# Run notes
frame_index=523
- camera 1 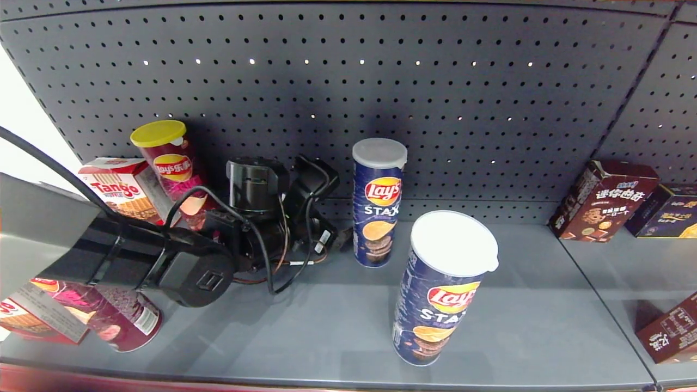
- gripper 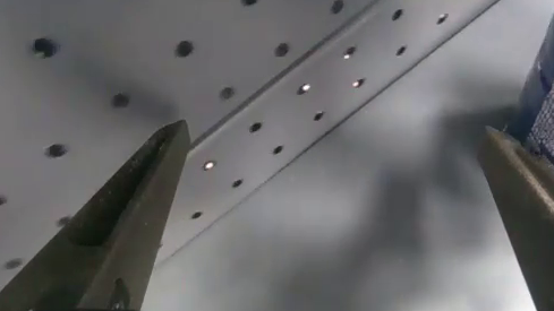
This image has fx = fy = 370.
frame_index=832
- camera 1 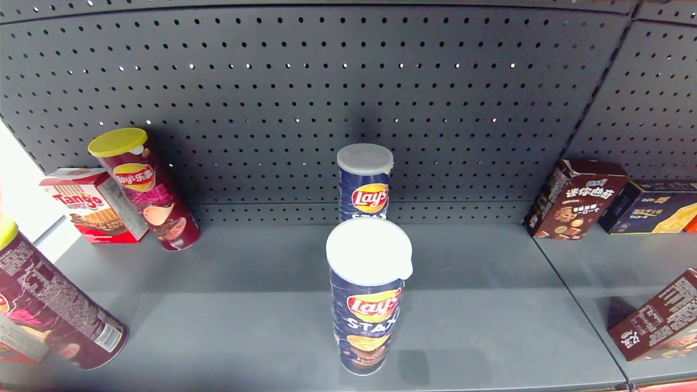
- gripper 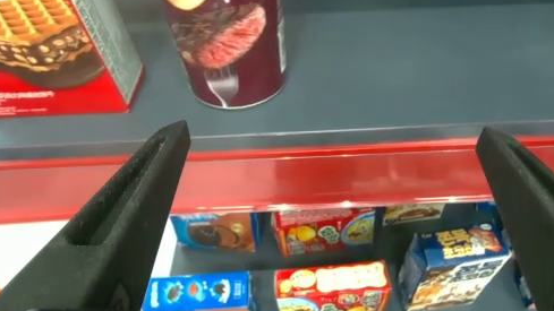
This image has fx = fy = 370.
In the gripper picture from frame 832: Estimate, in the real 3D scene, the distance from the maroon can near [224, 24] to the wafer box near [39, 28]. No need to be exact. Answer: Approximately 9 centimetres.
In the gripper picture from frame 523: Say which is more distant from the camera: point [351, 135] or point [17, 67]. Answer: Point [351, 135], I'd say.
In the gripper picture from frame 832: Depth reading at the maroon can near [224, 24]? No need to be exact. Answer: The maroon can near [224, 24] sits about 19 centimetres away.
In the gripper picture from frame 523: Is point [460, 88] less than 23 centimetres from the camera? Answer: Yes.
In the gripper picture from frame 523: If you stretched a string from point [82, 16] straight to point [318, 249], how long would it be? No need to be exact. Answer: The distance is about 13 centimetres.
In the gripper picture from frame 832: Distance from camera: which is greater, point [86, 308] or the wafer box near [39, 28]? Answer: The wafer box near [39, 28], it's more distant.
